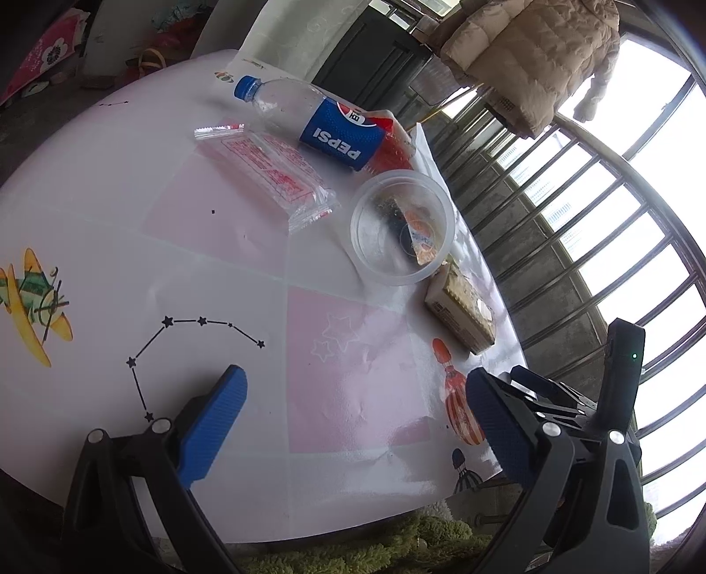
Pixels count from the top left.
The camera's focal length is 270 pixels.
<question>Find the depth of the spot at (307, 398). Roughly is fine.</question>
<answer>~130 mm</answer>
<question>What's nearer the camera in this picture, the spot at (433, 151) or the spot at (264, 308)?</question>
<answer>The spot at (264, 308)</answer>
<question>How far does the camera sit from the spot at (420, 490)? Roughly is fine.</question>
<answer>~132 mm</answer>
<question>Estimate the camera's range to the spot at (214, 110). Roughly is fine.</question>
<answer>~217 mm</answer>
<question>What's the range from the camera to the spot at (560, 220)? Roughly is fine.</question>
<answer>~814 mm</answer>
